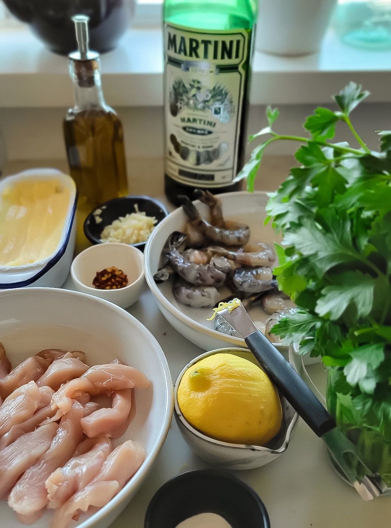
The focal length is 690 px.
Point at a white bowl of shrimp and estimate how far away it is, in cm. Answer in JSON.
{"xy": [197, 316], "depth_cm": 57.7}
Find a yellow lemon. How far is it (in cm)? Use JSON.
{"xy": [230, 400], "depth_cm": 46.2}
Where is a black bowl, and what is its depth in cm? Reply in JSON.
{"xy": [119, 211], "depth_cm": 67.3}
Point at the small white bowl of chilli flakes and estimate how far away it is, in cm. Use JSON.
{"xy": [109, 273], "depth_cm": 59.9}
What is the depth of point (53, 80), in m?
0.72
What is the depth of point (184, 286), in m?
0.59
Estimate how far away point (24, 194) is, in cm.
65.7
